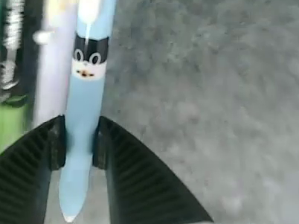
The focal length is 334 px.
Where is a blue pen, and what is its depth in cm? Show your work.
Position in the image: (91, 29)
Edge pixels: (72, 56), (106, 59)
Size in pixels = sqrt((106 - 72)^2 + (59 - 56)^2) = 34 px
Actual size ≈ 1.2 cm
Distance from the camera = focal length * actual size / size in pixels = 334 * 1.2 / 34 = 11.8 cm
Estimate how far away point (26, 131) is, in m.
0.156
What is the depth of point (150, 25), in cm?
13.5
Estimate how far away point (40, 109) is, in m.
0.145
